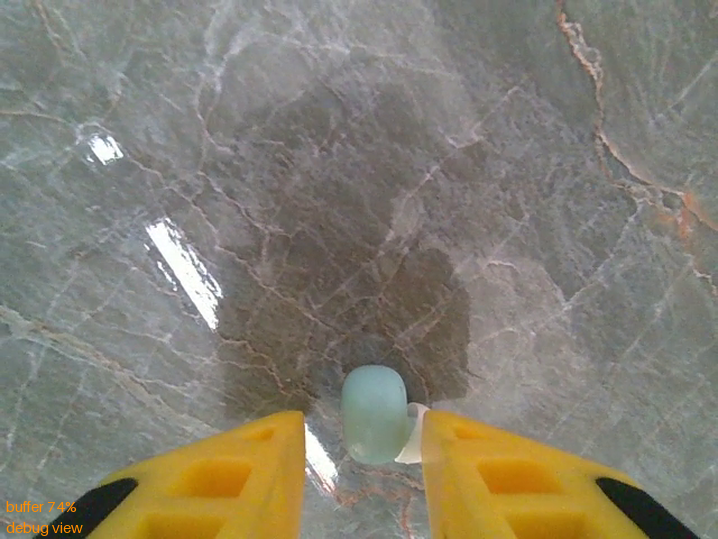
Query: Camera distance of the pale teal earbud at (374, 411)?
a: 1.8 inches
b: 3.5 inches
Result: b
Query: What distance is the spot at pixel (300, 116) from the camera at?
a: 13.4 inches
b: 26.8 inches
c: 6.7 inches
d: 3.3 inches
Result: d
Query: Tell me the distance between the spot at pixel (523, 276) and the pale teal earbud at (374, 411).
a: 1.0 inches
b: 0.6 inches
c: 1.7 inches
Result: c
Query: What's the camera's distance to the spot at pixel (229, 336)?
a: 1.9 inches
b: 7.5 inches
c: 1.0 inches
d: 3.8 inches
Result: d
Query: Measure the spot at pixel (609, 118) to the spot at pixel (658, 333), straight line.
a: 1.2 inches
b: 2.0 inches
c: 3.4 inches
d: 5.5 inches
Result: b
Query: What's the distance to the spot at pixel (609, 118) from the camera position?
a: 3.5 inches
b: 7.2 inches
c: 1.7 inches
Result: a
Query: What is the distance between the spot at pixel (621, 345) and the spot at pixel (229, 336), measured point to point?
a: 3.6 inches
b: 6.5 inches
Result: a
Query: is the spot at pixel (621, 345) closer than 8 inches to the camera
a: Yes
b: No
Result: a
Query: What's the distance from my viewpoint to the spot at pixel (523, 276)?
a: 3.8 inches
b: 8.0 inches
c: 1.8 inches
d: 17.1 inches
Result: a
